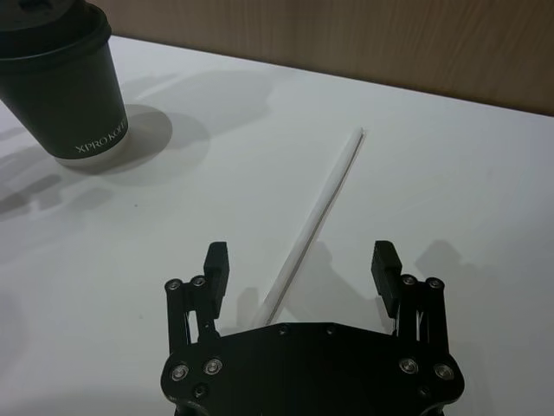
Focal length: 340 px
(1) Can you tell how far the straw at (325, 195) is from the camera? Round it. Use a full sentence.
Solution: The straw at (325, 195) has a depth from the camera of 0.27 m.
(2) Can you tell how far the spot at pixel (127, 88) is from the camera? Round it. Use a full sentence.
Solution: The spot at pixel (127, 88) has a depth from the camera of 0.34 m.
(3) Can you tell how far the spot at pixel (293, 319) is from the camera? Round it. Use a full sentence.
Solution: The spot at pixel (293, 319) has a depth from the camera of 0.20 m.
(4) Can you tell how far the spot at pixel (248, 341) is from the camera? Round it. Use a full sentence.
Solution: The spot at pixel (248, 341) has a depth from the camera of 0.12 m.
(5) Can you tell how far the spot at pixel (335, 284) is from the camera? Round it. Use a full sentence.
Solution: The spot at pixel (335, 284) has a depth from the camera of 0.22 m.
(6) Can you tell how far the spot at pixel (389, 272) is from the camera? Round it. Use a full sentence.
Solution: The spot at pixel (389, 272) has a depth from the camera of 0.16 m.
